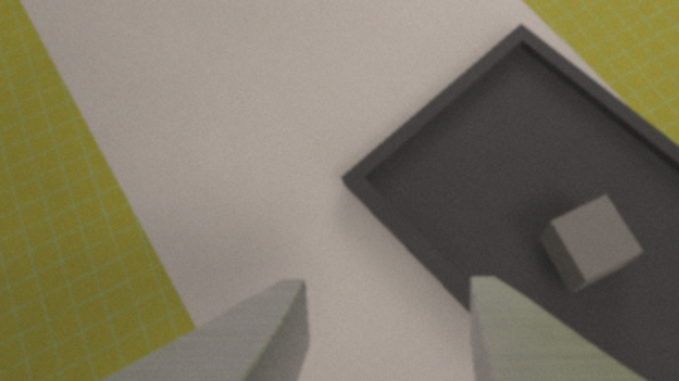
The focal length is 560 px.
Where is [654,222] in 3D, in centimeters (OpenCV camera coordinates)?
(14.4, 1.6, 24.2)

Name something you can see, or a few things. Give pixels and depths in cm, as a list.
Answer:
- block (589, 242): 21.7 cm
- tray (567, 145): 26.1 cm

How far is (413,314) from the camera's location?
249 mm

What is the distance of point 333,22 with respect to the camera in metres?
0.31

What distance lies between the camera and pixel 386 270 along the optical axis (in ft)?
0.84

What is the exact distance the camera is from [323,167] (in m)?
0.28

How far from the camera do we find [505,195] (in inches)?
10.13

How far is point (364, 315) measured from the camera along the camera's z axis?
0.25m

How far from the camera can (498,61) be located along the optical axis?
27.5cm

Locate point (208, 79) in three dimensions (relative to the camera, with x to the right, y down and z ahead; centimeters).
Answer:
(-6.7, -5.9, 30.8)

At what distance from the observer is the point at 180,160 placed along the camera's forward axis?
293 millimetres
